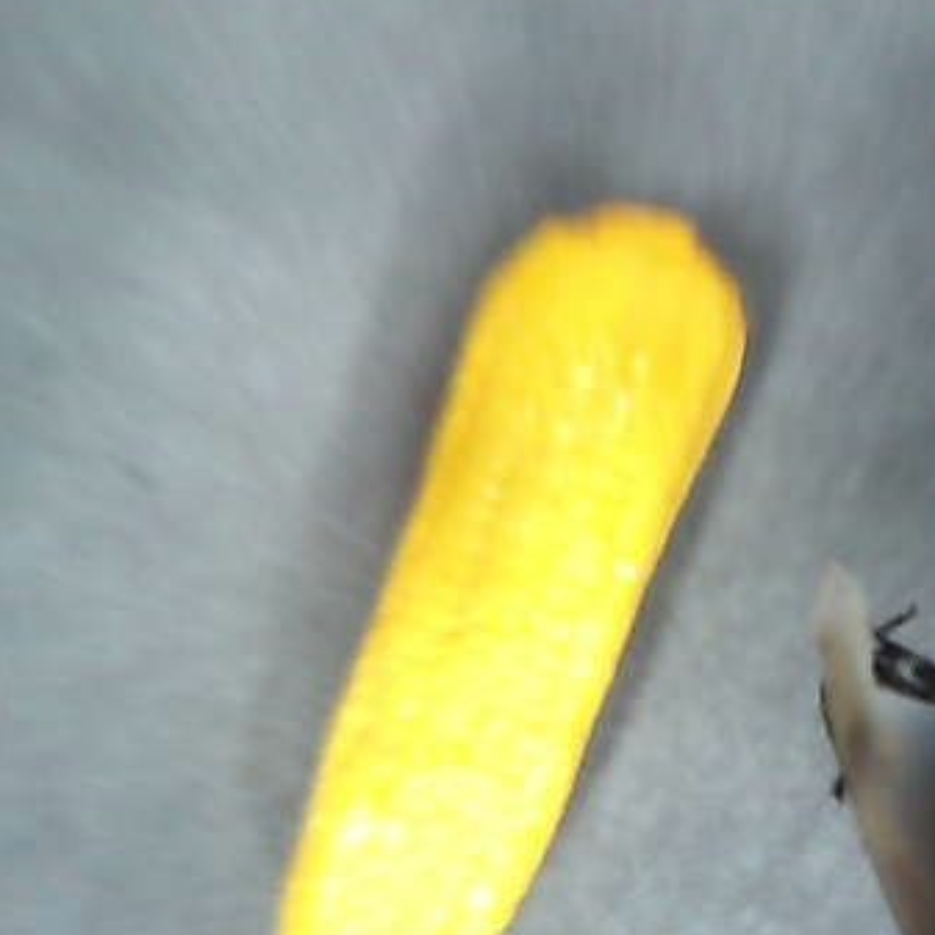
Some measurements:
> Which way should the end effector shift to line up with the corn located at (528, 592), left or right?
Right, no doubt.
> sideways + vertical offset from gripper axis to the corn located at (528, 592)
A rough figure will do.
Shift 1 inch right and 1 inch down.
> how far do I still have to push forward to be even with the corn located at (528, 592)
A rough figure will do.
Still 2 inches.
